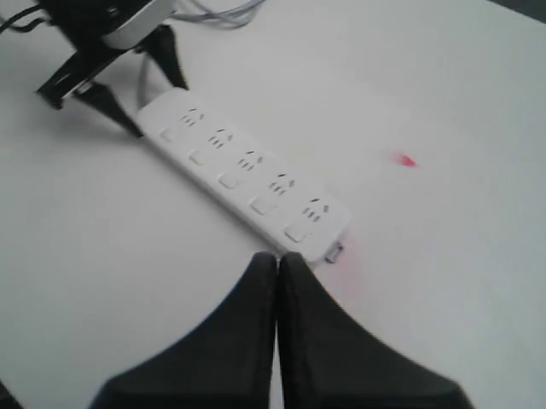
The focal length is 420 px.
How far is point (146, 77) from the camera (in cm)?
51.9
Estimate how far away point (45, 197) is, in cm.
44.6
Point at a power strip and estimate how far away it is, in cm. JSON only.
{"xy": [283, 204], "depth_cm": 39.9}
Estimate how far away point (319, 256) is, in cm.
37.4
